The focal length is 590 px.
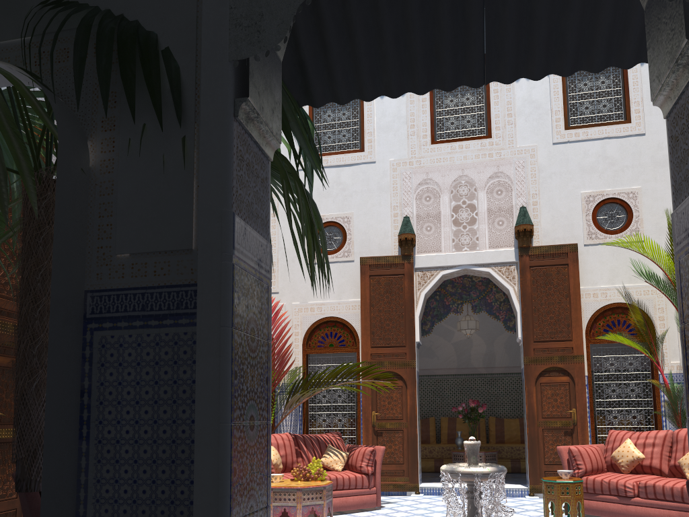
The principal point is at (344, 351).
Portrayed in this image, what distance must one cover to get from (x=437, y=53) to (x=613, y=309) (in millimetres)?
4320

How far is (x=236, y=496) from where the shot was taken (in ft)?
4.63

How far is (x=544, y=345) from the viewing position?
232 inches

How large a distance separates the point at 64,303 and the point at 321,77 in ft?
4.65

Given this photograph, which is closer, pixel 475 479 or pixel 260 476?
pixel 260 476

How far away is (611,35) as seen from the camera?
2.20 m

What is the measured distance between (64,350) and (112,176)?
1.88ft

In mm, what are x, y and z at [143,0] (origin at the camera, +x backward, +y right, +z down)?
(-1904, -649, -1134)

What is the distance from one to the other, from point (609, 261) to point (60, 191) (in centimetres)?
548

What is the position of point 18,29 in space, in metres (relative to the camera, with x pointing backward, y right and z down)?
(-2.00, -1.11, -1.09)

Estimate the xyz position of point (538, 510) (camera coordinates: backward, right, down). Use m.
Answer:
(-5.00, 1.65, 1.35)

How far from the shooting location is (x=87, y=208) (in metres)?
1.87

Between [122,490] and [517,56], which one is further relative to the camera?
[517,56]

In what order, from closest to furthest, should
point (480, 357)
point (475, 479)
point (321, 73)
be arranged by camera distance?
1. point (321, 73)
2. point (475, 479)
3. point (480, 357)

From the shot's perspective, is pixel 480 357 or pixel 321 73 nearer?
pixel 321 73

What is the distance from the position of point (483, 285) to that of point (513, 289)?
42 cm

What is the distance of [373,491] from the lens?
517 cm

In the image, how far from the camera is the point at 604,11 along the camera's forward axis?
2.11m

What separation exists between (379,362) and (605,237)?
2.61 m

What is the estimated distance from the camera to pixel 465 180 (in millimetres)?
6323

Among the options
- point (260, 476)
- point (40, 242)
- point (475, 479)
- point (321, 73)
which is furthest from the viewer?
point (475, 479)

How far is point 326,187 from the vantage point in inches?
262

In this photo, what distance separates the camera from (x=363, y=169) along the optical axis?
6.59 m
